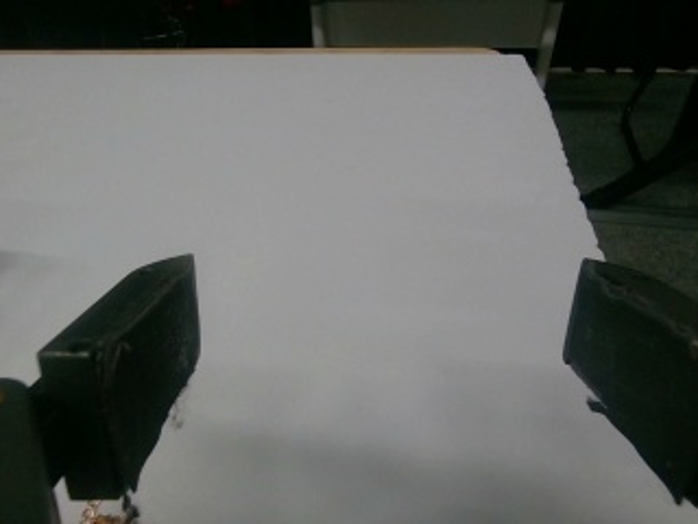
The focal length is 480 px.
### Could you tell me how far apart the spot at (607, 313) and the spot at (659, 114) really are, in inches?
Roughly 83.0 inches in a straight line.

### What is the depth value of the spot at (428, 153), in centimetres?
It's roughly 26.4 centimetres from the lens.

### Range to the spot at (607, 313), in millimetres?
Estimated at 82 millimetres.

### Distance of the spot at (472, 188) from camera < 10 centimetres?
Nope

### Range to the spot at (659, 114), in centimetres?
Close to 178.5 centimetres.

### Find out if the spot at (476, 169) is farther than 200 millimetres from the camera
Yep

